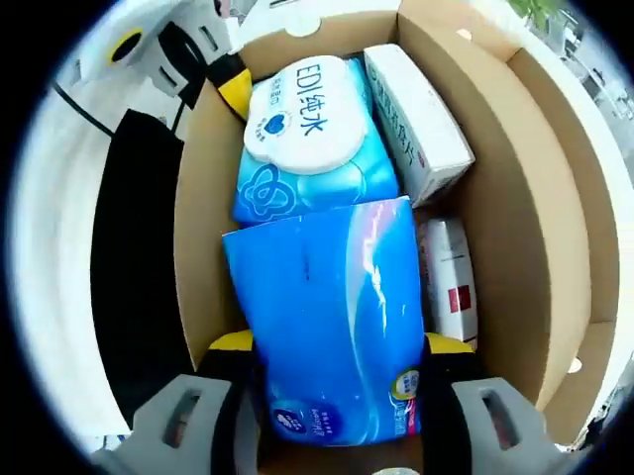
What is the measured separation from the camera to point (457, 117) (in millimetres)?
86

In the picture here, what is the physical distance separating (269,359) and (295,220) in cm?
6.6

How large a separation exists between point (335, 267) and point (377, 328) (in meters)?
0.031

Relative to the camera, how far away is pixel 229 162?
129mm

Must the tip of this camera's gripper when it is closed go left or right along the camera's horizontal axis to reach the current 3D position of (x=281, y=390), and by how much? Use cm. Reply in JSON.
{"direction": "left", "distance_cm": 3.6}

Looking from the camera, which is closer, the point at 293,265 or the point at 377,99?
the point at 293,265

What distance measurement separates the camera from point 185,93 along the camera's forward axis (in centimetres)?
10.1

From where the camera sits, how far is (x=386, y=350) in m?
0.080

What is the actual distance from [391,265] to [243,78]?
16.4 centimetres

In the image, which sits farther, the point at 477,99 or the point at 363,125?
the point at 363,125

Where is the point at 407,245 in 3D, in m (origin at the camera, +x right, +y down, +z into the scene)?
(0.033, 0.001, 0.088)

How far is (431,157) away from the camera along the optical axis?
87 mm

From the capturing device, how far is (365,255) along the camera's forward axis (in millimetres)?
84

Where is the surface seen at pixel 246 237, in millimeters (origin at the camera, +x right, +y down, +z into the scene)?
(-40, -3, 89)

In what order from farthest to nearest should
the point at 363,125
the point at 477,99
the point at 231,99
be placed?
the point at 231,99
the point at 363,125
the point at 477,99

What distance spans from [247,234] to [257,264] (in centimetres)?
1.5

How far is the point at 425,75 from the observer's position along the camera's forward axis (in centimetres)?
9.6

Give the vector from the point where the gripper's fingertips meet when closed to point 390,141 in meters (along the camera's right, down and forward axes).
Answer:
(0.031, -0.130, 0.008)

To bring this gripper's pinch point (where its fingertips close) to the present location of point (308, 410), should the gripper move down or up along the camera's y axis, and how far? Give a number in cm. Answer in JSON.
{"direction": "down", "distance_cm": 2.6}

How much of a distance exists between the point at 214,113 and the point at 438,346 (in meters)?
0.198

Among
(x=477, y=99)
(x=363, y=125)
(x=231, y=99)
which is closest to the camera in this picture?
(x=477, y=99)

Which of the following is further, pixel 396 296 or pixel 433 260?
pixel 433 260

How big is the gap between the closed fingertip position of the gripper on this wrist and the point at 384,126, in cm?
14.7

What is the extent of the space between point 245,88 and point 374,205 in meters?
0.137

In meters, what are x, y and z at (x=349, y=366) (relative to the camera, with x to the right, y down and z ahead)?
(0.007, 0.054, 0.080)

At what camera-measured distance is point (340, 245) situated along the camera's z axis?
8.5 cm

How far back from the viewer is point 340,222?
8.6 cm
